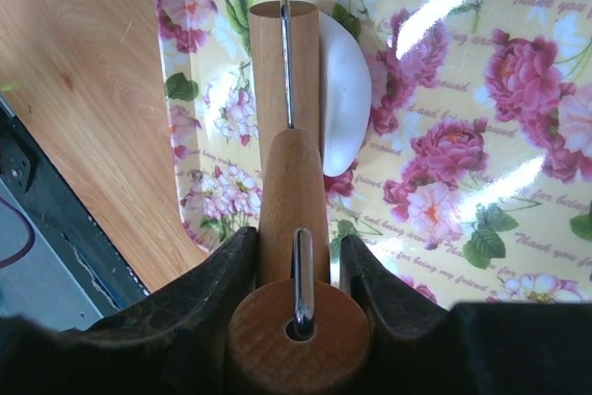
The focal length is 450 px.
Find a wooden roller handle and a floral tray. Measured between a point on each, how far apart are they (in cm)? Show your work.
Wooden roller handle: pixel (294, 192), depth ≈ 14.5 cm
Floral tray: pixel (550, 182), depth ≈ 18.7 cm
Offset in the image plane ≈ 10.6 cm
Depth offset = 18.7 - 14.5 = 4.2 cm
Total distance = √(offset in the image plane² + depth offset²) = √(10.6² + 4.2²) = 11.4 cm
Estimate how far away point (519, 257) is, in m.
0.21
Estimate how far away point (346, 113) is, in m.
0.20
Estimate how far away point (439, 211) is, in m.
0.22
